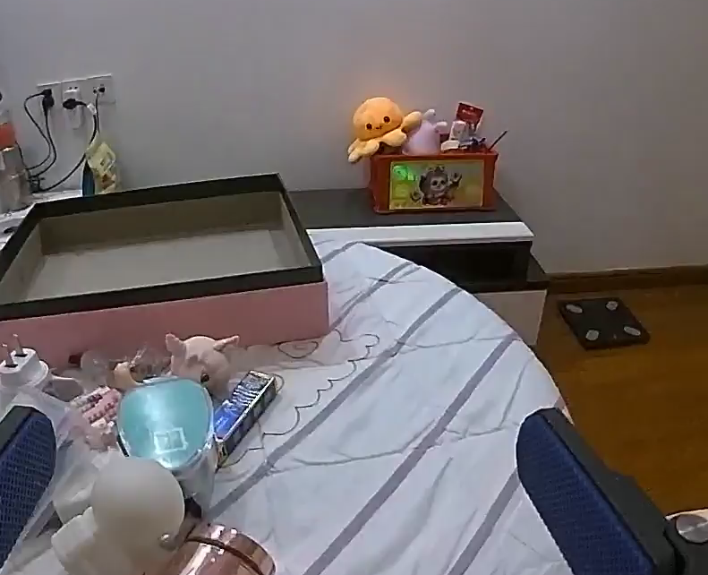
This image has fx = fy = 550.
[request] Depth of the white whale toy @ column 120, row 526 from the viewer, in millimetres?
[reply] About 207 millimetres.
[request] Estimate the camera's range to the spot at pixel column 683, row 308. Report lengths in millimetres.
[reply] About 1732 millimetres.
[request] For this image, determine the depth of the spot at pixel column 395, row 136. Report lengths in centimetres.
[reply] About 133.5 centimetres.
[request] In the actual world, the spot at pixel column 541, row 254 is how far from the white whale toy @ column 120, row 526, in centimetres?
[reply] About 173.0 centimetres.
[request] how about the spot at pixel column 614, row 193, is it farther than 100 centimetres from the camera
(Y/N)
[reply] Y.
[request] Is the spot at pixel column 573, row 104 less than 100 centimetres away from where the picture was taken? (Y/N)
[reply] N.
